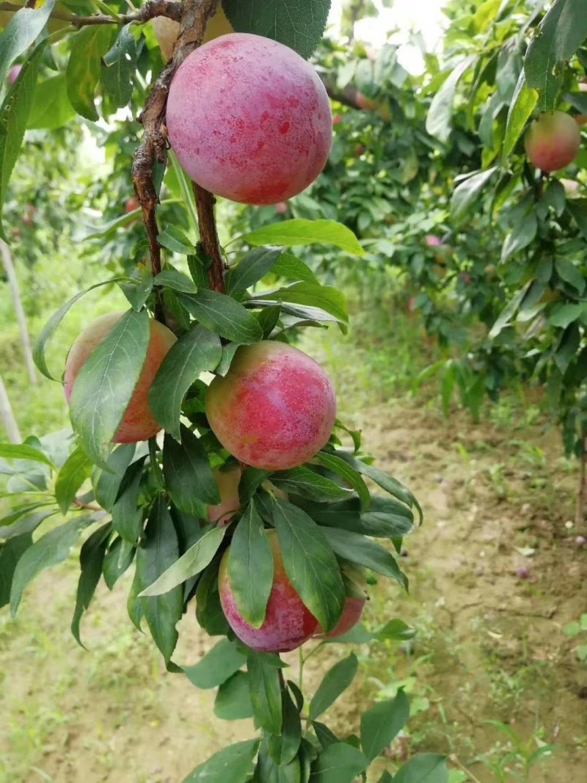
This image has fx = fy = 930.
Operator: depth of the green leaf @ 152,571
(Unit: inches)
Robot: 17in
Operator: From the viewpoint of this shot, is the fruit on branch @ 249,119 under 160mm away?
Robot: no
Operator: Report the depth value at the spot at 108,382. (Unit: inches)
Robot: 14in
